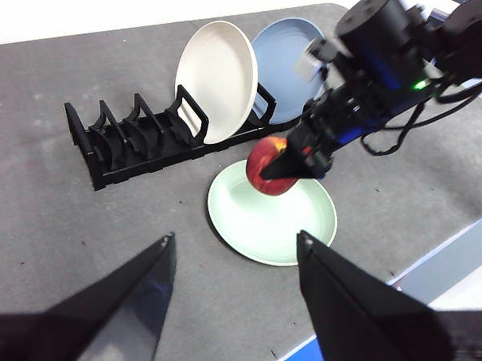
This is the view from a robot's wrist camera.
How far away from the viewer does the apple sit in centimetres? Approx. 48.9 centimetres
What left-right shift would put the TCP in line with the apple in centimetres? 4.3 centimetres to the right
